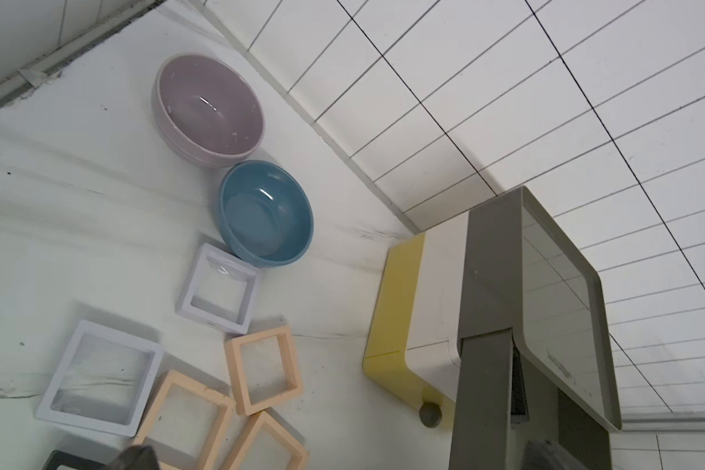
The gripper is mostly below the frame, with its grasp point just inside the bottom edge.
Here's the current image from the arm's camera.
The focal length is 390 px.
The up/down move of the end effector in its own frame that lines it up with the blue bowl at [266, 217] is 102 millimeters down.
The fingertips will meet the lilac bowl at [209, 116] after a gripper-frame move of 136 millimeters to the left, 5 millimeters up and 395 millimeters forward.
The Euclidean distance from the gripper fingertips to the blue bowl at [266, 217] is 389 millimeters.
